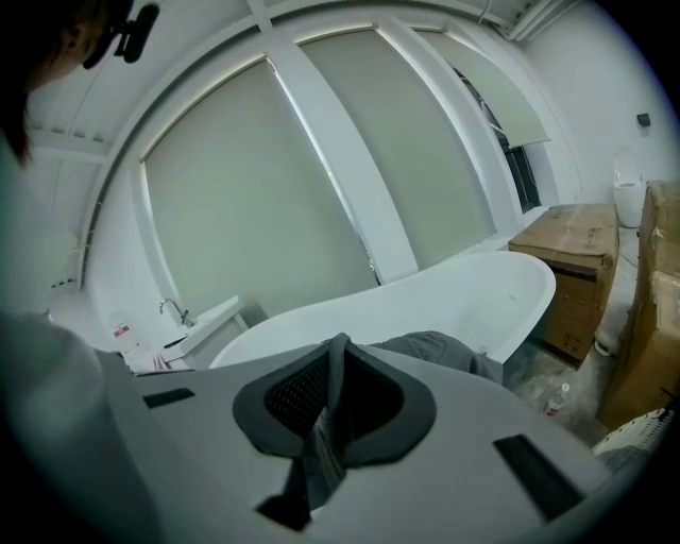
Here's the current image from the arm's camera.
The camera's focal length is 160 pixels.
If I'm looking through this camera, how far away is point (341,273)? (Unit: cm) Around 98.3 cm.
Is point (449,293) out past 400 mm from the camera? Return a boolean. true
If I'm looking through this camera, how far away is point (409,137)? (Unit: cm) Depth: 79.6 cm.
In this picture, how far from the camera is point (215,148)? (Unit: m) 0.790 m or so.
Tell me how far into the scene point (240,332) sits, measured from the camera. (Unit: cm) Somewhere near 77.1 cm.
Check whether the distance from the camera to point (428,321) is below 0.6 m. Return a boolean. false
